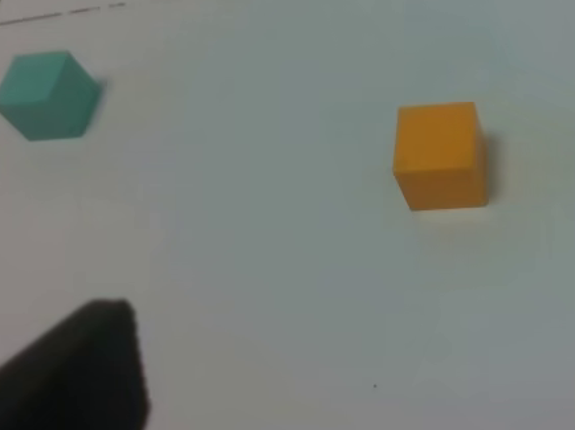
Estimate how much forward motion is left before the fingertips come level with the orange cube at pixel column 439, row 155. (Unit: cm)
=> 24.4
